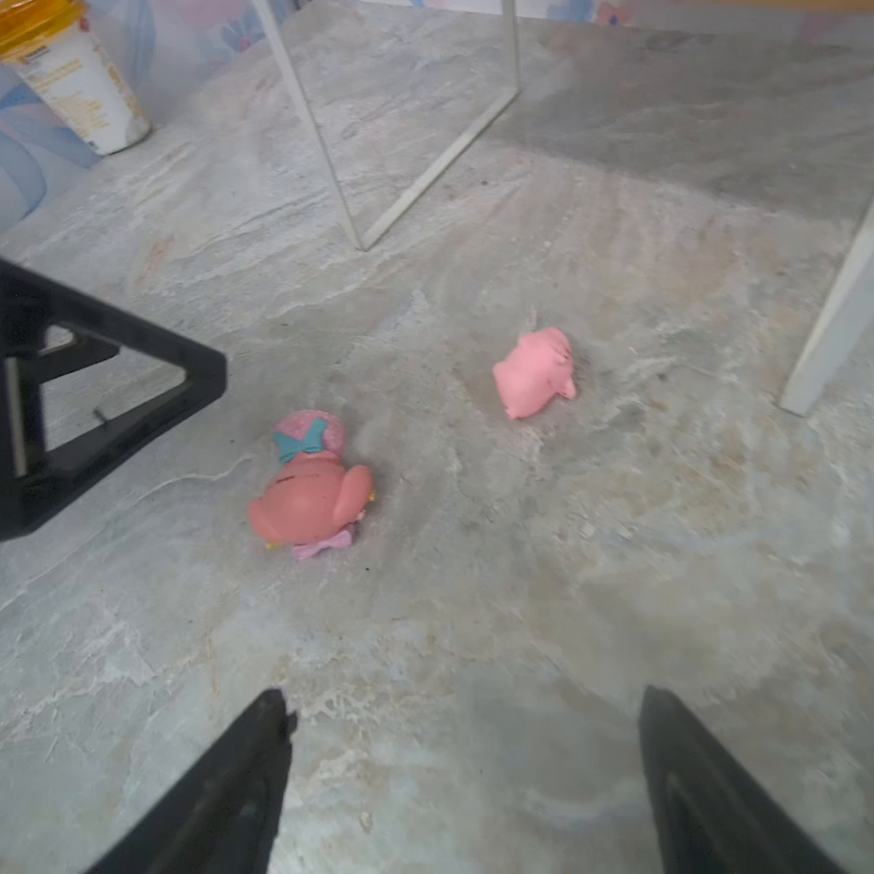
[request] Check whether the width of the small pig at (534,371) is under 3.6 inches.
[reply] Yes
